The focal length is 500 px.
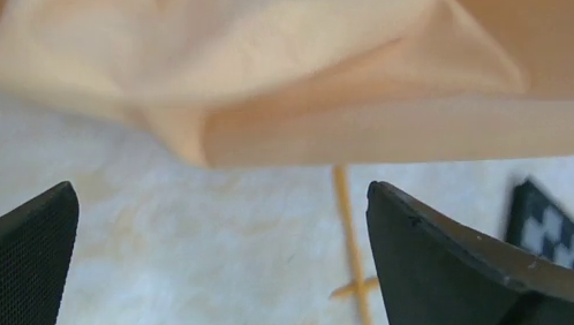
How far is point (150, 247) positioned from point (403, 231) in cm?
28.8

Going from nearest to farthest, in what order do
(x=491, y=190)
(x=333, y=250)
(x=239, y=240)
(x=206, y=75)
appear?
(x=206, y=75) → (x=239, y=240) → (x=333, y=250) → (x=491, y=190)

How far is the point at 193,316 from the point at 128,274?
6.3cm

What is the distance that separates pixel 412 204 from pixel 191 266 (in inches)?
11.58

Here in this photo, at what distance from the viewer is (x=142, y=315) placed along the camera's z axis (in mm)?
365

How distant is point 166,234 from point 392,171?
27.2 cm

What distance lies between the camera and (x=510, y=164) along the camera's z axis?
69.7cm

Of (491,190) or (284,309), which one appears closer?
(284,309)

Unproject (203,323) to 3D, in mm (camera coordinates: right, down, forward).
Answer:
(-67, 126, 395)

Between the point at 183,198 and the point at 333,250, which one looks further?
the point at 333,250

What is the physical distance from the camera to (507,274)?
0.087m

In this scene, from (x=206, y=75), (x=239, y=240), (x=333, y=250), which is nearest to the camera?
(x=206, y=75)

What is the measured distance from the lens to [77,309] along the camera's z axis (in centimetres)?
33.6

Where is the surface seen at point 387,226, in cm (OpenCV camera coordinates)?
(2.6, 1.6, 13.6)

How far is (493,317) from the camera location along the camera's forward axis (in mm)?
86

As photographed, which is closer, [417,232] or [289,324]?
[417,232]

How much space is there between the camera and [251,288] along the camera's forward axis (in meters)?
0.426

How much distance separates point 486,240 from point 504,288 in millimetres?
26

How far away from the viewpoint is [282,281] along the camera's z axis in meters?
0.447

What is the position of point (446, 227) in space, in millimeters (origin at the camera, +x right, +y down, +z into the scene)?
(34, 14, 113)

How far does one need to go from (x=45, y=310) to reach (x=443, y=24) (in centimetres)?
24.7

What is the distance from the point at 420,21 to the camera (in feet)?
0.921

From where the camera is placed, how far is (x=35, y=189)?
32.7 centimetres
